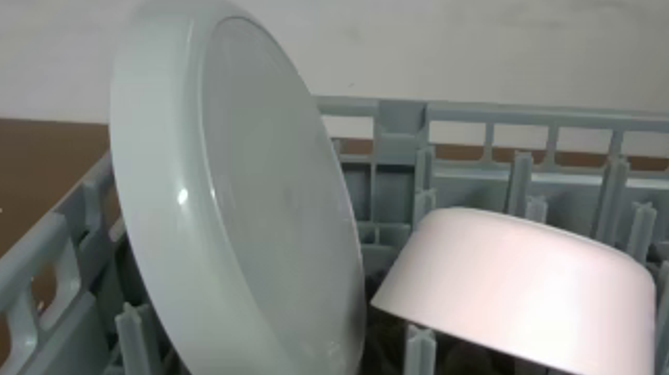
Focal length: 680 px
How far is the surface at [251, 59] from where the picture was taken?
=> 25.9 cm
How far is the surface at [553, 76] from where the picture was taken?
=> 56.7 cm
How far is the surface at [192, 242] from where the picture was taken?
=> 18.5 cm
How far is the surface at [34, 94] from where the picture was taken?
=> 62.7 cm
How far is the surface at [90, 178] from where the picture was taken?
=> 31.9 cm
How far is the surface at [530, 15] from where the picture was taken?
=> 54.8 cm
